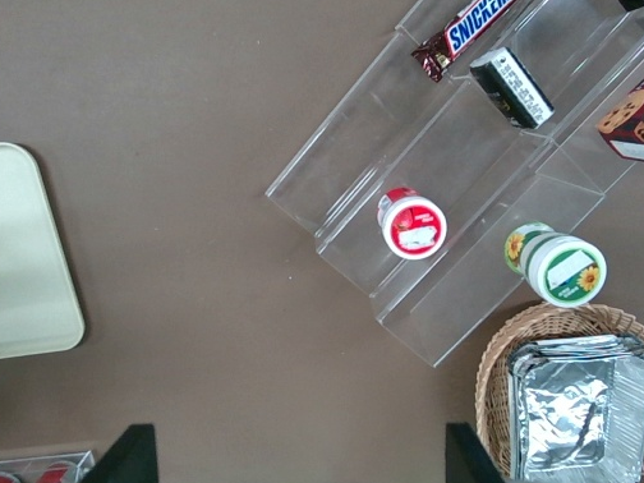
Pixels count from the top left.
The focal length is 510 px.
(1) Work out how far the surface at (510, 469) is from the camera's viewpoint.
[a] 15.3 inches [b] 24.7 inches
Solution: [b] 24.7 inches
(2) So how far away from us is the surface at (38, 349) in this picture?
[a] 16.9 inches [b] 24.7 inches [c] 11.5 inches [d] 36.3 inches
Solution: [b] 24.7 inches
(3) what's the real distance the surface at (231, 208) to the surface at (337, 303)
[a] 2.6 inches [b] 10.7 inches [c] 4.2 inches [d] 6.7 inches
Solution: [d] 6.7 inches
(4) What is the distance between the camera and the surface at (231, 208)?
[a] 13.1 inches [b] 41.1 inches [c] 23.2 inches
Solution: [c] 23.2 inches
